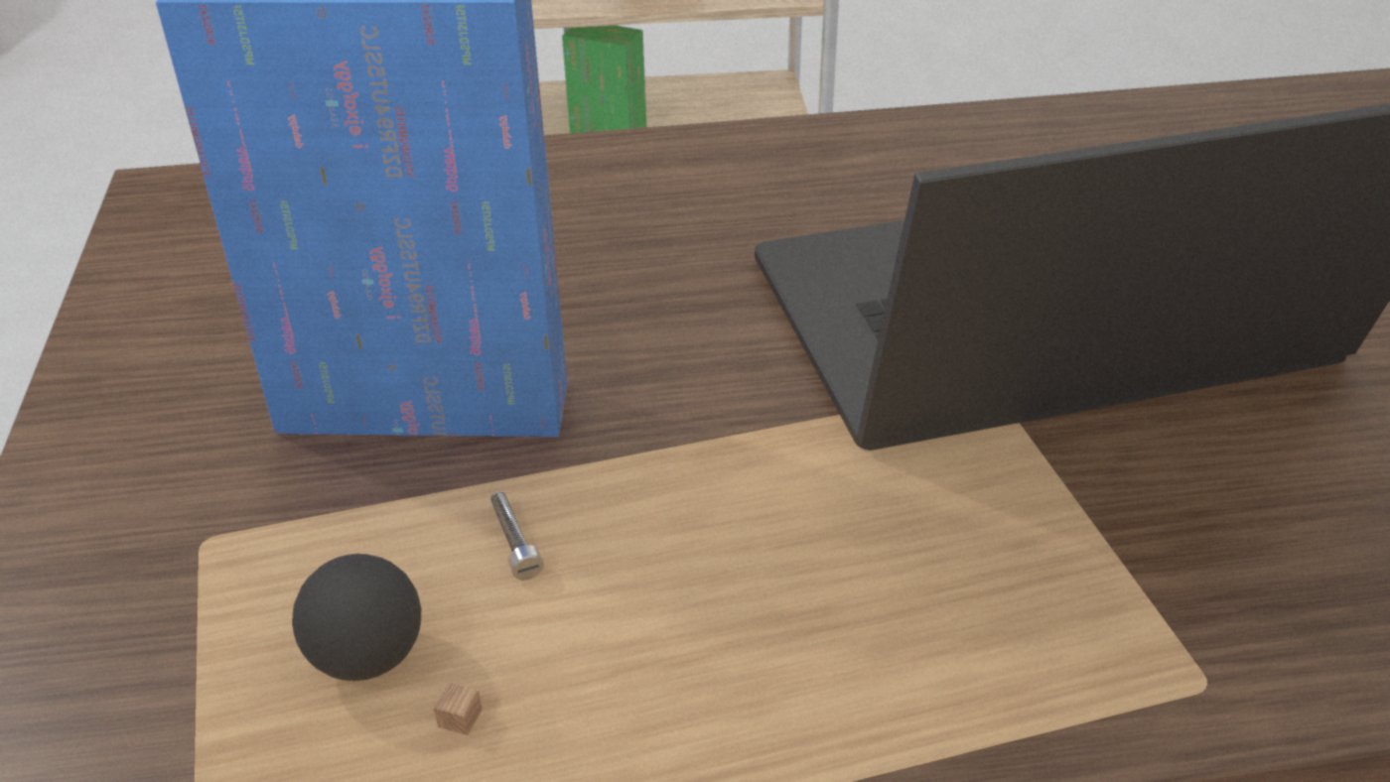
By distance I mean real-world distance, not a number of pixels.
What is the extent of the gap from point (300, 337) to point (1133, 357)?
1.722ft

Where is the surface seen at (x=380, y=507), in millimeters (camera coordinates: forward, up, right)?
(819, -72, -194)

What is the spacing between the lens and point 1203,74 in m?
2.642

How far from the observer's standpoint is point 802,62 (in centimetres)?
271.4

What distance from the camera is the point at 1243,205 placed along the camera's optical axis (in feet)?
2.481

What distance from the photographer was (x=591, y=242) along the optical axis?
1.055 metres

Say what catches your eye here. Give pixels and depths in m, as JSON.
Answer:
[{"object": "ball", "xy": [356, 617], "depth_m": 0.673}, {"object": "bolt", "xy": [522, 553], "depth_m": 0.761}]

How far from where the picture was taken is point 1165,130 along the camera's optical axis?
1.188 meters

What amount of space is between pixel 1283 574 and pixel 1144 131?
54.3cm

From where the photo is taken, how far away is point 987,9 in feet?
9.544

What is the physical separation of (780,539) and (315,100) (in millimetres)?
364

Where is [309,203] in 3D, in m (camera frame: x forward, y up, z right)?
(0.764, 0.108, -0.222)

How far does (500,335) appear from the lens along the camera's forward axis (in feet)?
2.687

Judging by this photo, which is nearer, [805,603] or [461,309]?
[805,603]

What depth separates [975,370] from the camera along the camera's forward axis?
81.4 centimetres

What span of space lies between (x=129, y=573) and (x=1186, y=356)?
668 millimetres

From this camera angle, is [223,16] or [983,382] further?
[983,382]

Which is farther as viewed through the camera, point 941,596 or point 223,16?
point 941,596
